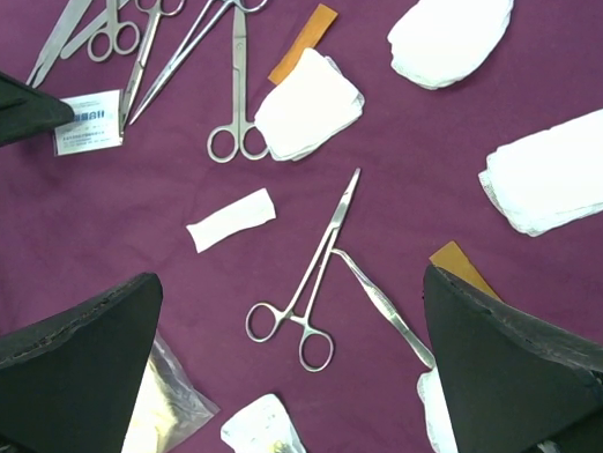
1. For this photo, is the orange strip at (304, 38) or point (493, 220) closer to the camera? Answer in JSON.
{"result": "point (493, 220)"}
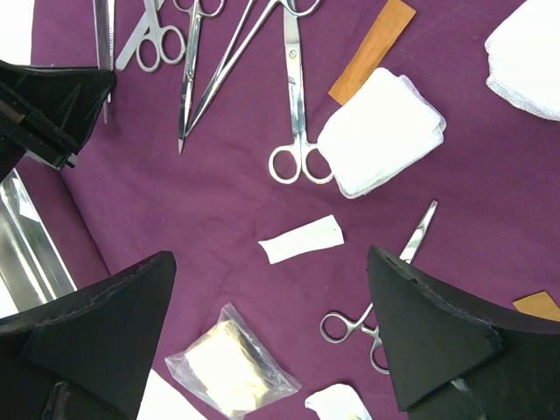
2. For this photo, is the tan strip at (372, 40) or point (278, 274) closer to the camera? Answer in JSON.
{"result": "tan strip at (372, 40)"}
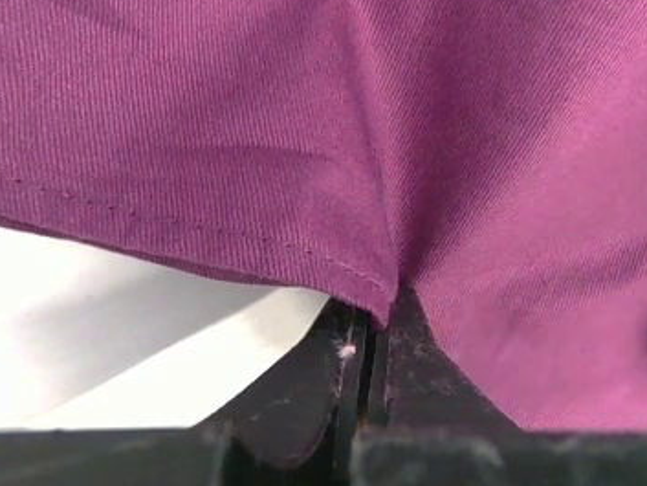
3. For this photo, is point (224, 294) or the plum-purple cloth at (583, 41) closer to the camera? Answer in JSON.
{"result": "plum-purple cloth at (583, 41)"}
